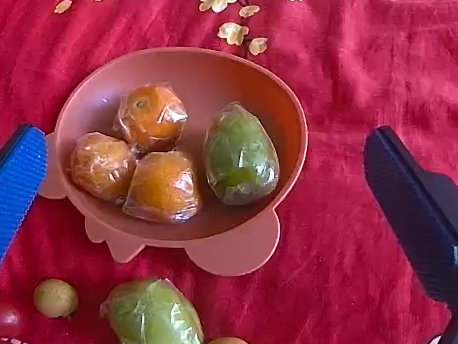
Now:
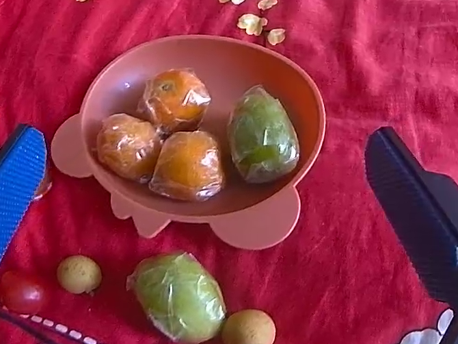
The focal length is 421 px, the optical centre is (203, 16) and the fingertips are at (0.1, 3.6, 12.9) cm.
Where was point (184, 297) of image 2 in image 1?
[157, 326]
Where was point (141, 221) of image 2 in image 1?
[116, 246]
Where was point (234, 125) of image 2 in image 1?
[209, 145]
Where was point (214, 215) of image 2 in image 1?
[191, 239]
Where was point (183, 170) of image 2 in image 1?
[156, 193]
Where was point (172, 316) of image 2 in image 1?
out of view
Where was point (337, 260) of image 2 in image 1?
[319, 287]
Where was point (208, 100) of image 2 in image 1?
[185, 117]
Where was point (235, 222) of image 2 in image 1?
[212, 247]
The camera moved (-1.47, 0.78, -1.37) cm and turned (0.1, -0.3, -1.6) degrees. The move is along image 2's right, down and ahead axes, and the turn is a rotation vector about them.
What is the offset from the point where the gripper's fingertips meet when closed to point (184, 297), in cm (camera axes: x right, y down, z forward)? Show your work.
Match in image 1: (157, 326)
Lens distortion: too large to triangulate
Depth ~ 16.0 cm
Right of the camera ~ -0.9 cm
Down from the camera ~ 12.7 cm
From the fingertips = (right, down, depth) - fingertips = (-0.9, 12.7, 16.0) - (0.1, 3.6, 12.9) = (-1.0, 9.1, 3.1) cm
Is that point where the fingertips would close? no
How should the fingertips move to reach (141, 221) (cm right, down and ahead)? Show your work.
Match in image 1: (116, 246)
Lens distortion: too large to triangulate
Depth ~ 20.4 cm
Right of the camera ~ -3.3 cm
Down from the camera ~ 10.9 cm
From the fingertips = (right, down, depth) - fingertips = (-3.3, 10.9, 20.4) - (0.1, 3.6, 12.9) = (-3.4, 7.3, 7.5) cm
Is that point where the fingertips would close? no
